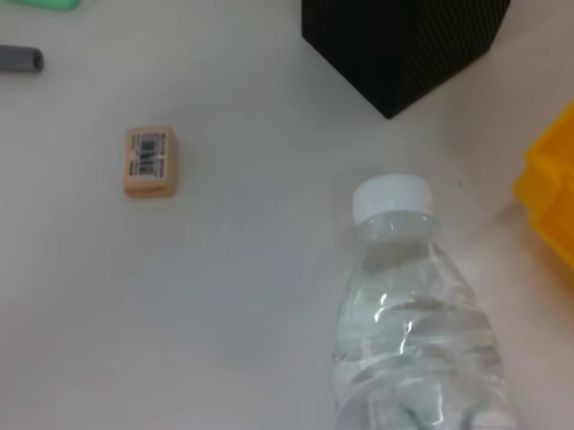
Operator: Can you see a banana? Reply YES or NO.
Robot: NO
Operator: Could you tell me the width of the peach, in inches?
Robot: Not in view
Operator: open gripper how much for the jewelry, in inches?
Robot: Not in frame
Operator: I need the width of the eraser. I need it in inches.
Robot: 0.9 inches
